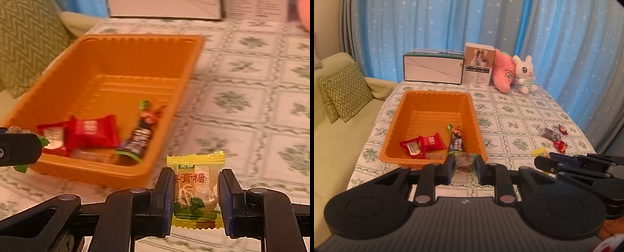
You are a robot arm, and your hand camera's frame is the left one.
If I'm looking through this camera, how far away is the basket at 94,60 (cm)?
Somewhere near 52.9 cm.
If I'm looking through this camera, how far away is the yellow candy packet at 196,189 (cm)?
Somewhere near 13.4 cm.
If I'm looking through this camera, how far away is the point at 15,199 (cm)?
Somewhere near 36.2 cm.
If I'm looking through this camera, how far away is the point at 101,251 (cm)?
Somewhere near 6.7 cm.
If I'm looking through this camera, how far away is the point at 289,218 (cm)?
Somewhere near 7.6 cm.
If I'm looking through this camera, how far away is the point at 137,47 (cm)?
Somewhere near 49.5 cm.
